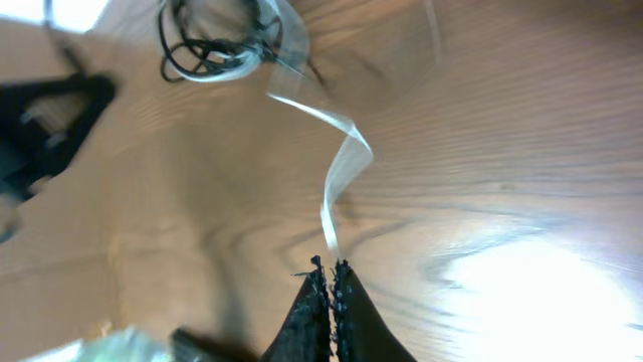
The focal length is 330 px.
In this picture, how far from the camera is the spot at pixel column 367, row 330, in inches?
Close to 2.5 in.

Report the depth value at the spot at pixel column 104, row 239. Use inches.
Roughly 34.6 in from the viewpoint.

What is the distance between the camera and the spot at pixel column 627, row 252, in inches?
Somewhere near 7.5 in.

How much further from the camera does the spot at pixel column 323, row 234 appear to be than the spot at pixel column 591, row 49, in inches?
Close to 6.4 in.

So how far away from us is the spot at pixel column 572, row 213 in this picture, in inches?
About 8.1 in.

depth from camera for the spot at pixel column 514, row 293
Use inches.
Approximately 9.1 in.

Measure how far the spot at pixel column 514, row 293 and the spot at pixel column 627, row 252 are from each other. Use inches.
It's about 2.8 in.

